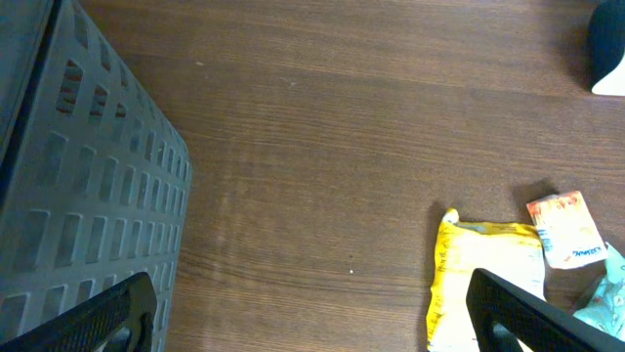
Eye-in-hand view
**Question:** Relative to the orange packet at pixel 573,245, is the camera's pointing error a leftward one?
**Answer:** yes

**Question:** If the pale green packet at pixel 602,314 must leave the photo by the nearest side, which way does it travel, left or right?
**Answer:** right

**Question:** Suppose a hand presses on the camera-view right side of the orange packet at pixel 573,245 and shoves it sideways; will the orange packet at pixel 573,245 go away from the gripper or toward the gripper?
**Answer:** toward the gripper

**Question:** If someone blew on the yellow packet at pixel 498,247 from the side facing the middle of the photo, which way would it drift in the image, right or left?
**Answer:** right

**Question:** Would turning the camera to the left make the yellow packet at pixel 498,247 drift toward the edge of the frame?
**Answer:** yes

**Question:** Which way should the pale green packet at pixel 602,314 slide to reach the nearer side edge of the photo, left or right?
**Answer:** right

